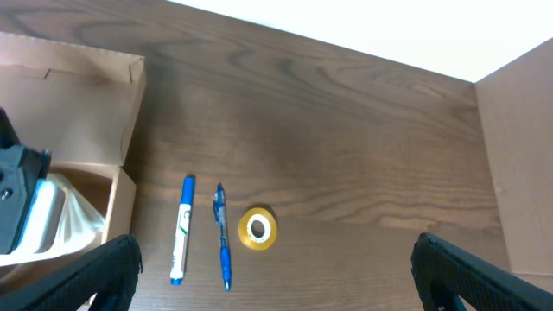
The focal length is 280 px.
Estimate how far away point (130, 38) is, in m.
0.452
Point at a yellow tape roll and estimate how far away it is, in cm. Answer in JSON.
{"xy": [257, 214], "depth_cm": 40.3}
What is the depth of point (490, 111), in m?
0.599
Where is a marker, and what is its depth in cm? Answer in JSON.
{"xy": [185, 208], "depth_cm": 38.1}
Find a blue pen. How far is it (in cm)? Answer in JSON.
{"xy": [219, 206], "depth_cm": 40.4}
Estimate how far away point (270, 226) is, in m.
0.402
